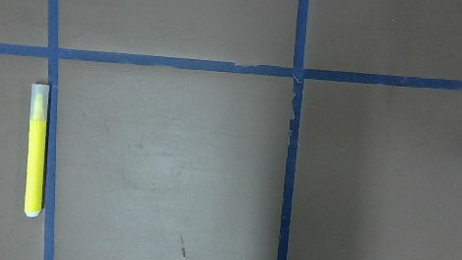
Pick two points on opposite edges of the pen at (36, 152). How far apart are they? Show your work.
True size ≈ 13.3 cm
Edges: (33, 216), (40, 85)
Size in pixels = √((40 - 33)² + (216 - 85)²) = 131 px
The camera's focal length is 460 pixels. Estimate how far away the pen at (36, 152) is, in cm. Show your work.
Depth = focal length × true size / size in pixels = 460 × 13.3 / 131 = 46.7 cm
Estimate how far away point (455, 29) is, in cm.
45.0
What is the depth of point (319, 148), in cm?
46.6
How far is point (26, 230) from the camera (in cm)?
47.4
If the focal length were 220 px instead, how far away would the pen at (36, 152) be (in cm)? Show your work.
Depth = focal length × true size / size in pixels = 220 × 13.3 / 131 = 22.3 cm
